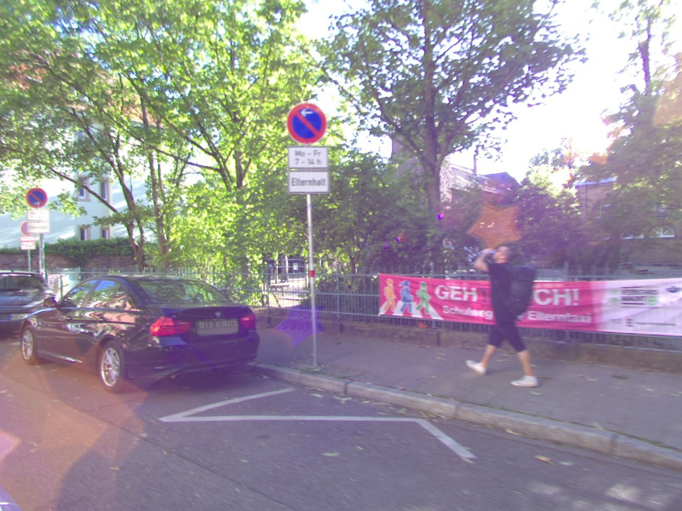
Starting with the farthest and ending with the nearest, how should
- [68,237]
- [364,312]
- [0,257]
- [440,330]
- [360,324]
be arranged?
[68,237], [0,257], [364,312], [360,324], [440,330]

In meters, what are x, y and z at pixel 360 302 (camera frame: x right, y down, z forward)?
(0.40, 0.95, 9.46)

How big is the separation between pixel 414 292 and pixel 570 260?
2.47 metres

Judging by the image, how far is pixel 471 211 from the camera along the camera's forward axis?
7.53 metres

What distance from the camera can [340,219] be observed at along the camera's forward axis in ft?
30.5

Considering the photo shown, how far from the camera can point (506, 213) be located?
672 cm

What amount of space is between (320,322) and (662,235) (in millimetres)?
5809

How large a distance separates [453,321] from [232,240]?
5785 millimetres

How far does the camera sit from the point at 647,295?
5663mm

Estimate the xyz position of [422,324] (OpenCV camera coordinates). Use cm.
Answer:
(148, 121, 822)

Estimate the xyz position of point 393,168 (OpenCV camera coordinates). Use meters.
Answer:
(1.07, -1.73, 9.26)

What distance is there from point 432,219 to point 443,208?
722mm

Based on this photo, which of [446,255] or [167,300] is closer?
[167,300]

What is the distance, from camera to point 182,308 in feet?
17.2

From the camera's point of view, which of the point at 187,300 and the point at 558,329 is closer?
the point at 187,300

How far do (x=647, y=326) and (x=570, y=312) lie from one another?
883 millimetres

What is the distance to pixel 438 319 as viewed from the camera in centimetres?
748

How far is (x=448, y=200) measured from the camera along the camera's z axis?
9.26 meters

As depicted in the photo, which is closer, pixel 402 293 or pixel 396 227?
pixel 402 293

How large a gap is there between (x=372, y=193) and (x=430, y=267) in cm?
187

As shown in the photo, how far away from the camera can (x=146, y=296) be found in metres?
5.54

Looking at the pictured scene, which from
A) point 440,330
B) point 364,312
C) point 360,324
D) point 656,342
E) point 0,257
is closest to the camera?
point 656,342

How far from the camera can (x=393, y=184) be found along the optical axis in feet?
30.5
